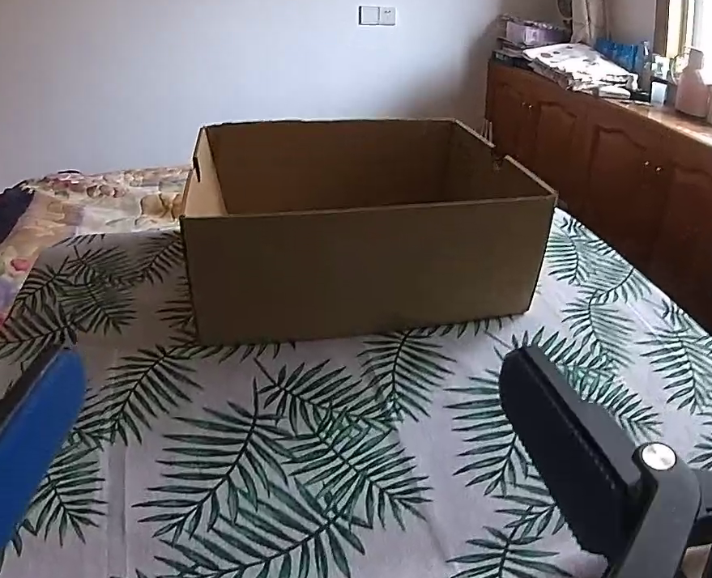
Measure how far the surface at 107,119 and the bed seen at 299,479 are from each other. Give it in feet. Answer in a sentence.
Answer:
Going straight from the surface at 107,119 to the bed seen at 299,479 covers 6.9 ft.
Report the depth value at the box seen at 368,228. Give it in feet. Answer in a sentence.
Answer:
In this image, the depth of the box seen at 368,228 is roughly 1.2 ft.
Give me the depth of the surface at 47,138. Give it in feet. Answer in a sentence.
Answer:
From where the picture was taken, the surface at 47,138 is about 6.1 ft away.
